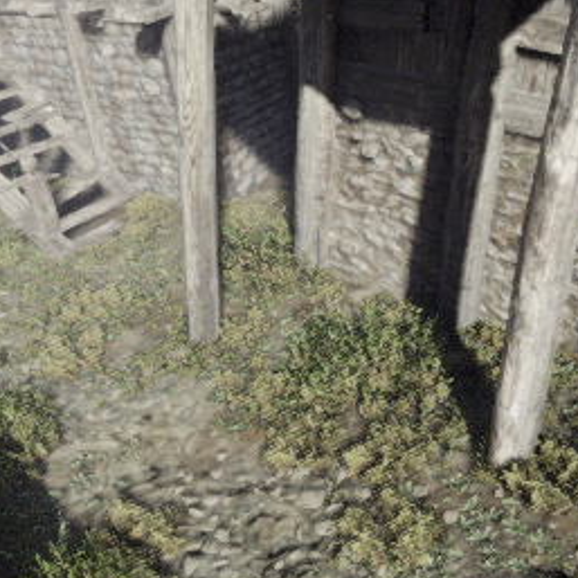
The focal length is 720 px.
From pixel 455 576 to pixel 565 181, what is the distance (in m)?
3.24

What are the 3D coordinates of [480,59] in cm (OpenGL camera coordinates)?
(200, 233, -770)

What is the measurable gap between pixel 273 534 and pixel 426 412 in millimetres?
2154

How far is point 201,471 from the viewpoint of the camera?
7860mm

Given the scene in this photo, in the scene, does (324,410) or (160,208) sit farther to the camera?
(160,208)

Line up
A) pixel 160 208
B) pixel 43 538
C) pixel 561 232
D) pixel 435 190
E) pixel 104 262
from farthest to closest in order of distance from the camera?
pixel 160 208 → pixel 104 262 → pixel 435 190 → pixel 43 538 → pixel 561 232

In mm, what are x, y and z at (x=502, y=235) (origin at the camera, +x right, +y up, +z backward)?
(2524, 601, -8474)

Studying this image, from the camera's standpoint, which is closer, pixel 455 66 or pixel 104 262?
pixel 455 66

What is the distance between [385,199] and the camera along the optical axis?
9706 mm

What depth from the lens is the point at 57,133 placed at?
14.9m

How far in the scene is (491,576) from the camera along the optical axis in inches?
218

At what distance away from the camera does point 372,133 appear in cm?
954

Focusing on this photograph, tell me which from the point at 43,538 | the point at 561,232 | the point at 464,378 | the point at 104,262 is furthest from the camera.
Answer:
the point at 104,262

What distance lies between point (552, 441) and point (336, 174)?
5085mm

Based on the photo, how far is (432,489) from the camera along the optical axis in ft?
21.9

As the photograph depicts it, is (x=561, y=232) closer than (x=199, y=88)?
Yes

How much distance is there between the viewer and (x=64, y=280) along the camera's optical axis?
40.2ft

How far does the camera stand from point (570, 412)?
723 centimetres

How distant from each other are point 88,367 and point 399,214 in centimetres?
468

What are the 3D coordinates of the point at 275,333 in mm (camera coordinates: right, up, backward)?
(-168, -652, -9838)

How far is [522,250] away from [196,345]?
5283 mm

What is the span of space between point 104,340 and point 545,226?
6.94 metres

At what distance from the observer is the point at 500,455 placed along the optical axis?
654cm
